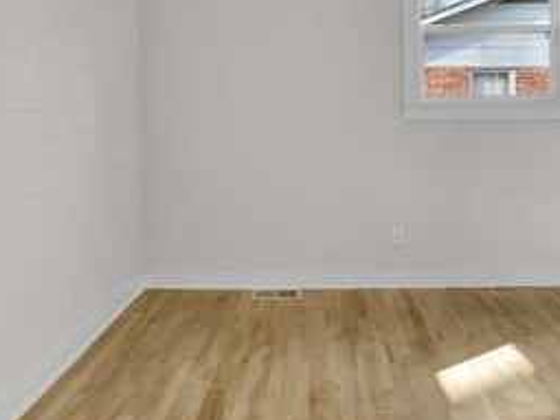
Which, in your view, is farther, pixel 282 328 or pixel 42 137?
pixel 282 328

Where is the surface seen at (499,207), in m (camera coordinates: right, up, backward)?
(1.46, 0.03, -4.09)

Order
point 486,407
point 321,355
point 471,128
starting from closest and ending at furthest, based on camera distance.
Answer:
point 486,407 < point 321,355 < point 471,128

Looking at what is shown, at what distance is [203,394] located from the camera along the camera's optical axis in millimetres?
2776

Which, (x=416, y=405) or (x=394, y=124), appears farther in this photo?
(x=394, y=124)

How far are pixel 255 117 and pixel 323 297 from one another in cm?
123

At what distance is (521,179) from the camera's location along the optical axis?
406 centimetres

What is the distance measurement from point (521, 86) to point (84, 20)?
2.78 metres

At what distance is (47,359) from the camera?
2.90 m

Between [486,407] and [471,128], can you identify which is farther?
[471,128]

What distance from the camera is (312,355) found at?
314 cm

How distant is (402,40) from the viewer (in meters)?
3.97

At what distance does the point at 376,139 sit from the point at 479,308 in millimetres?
1216

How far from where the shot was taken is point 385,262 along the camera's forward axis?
4.20 m

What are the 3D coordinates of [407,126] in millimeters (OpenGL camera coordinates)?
(850, 560, -4066)

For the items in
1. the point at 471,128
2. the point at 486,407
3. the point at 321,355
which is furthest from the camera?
the point at 471,128

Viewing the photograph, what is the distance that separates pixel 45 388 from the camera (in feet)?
9.39

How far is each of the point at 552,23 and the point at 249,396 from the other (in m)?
3.07

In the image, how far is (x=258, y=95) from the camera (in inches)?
162

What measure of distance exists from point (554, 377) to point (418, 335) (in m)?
0.73

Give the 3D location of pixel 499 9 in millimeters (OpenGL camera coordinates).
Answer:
(1502, 1360, -4027)

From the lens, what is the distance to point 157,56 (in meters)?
4.13

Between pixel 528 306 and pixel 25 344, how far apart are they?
269 cm
